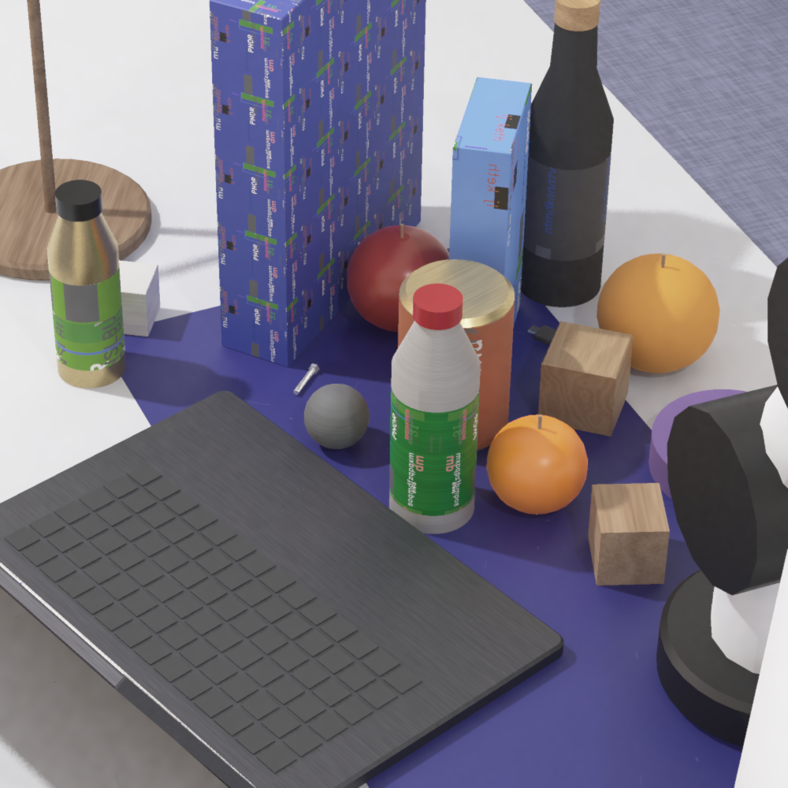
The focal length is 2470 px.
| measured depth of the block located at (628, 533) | 150 centimeters |
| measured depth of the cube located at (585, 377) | 161 centimeters |
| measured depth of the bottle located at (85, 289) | 162 centimeters |
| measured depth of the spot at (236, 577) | 150 centimeters |
